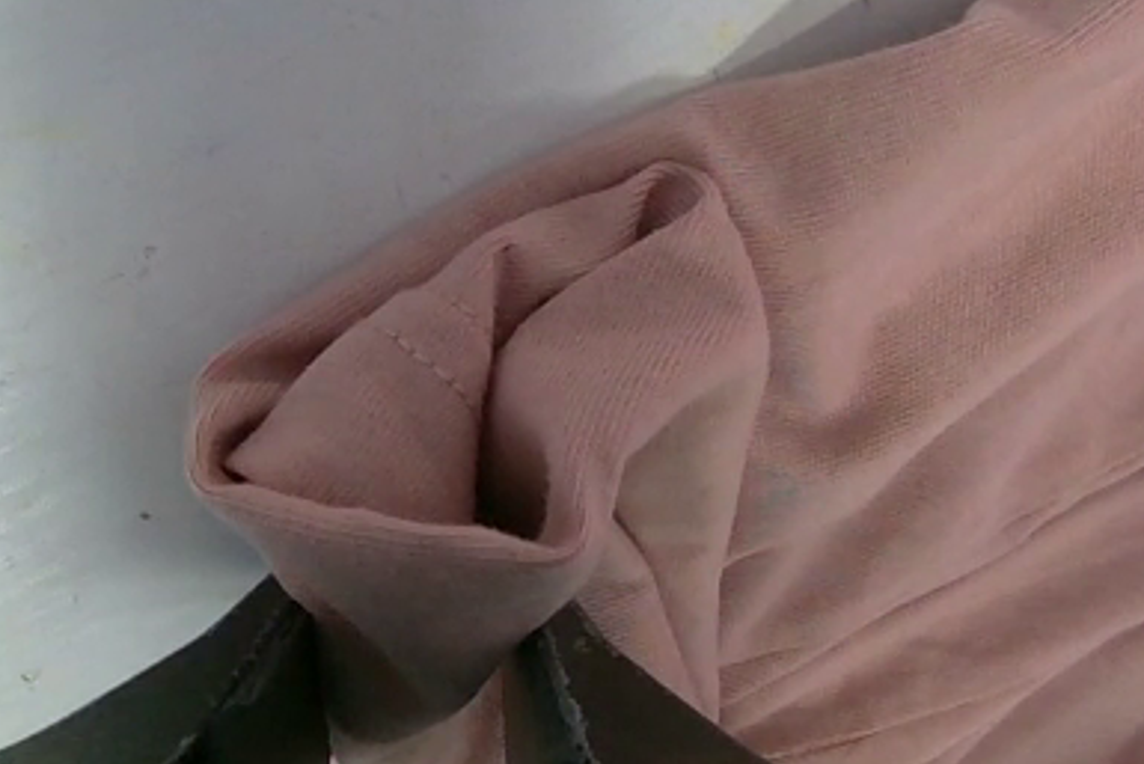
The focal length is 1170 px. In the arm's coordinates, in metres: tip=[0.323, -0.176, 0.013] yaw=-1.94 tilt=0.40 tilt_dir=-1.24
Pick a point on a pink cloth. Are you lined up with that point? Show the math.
Pink cloth: pixel (940, 393)
Spot straight below the gripper: (418, 570)
Gap right in the picture ≈ 0.071 m
Gap up in the picture ≈ 0.015 m
Picture right, in the arm's axes = (cos(yaw), sin(yaw)) = (cos(-1.94), sin(-1.94)) = (-0.361, -0.933)
Picture up, in the arm's axes = (-sin(yaw), cos(yaw)) = (0.933, -0.361)
Move = gap right * picture right + gap up * picture up = 0.071 * (-0.361, -0.933) + 0.015 * (0.933, -0.361) = (-0.012, -0.072) m
Target = tip + move = (0.323, -0.176) + (-0.012, -0.072) = (0.311, -0.248) m
Distance to move = sqrt((-0.012)^2 + (-0.072)^2) = 0.073 m
Lined up (within 0.02 m)? 0.073 >= 0.02, so no
